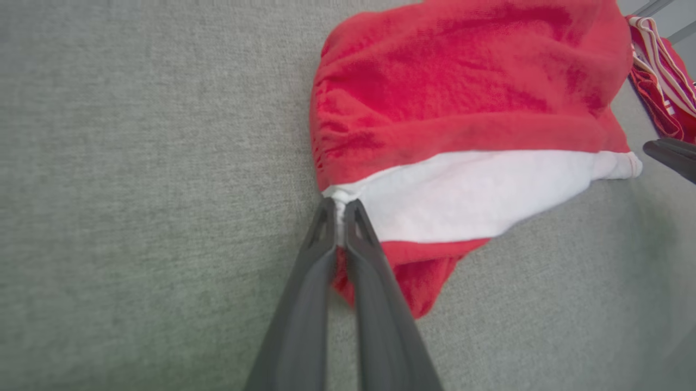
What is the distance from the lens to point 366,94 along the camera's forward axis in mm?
127

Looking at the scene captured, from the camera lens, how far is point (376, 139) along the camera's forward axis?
0.112 m

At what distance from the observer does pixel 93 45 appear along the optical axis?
0.108m

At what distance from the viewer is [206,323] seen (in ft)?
0.308

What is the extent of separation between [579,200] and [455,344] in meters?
0.144

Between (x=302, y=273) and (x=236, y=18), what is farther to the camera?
(x=236, y=18)

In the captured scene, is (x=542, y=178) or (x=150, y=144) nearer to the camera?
(x=150, y=144)

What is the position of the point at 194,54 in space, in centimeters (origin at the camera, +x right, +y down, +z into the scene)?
(-7.1, -6.1, 12.1)

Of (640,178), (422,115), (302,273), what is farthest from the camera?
(640,178)

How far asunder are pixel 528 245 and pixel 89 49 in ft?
0.793

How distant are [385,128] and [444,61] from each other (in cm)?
5.6

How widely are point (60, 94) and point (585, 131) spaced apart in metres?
0.263

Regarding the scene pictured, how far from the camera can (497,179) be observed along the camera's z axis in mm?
136

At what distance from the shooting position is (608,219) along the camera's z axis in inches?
7.59

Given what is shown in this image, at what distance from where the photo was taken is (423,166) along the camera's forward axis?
126 millimetres

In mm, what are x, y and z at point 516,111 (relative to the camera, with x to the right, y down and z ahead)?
(94, -42, 146)

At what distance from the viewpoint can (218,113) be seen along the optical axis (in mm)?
116
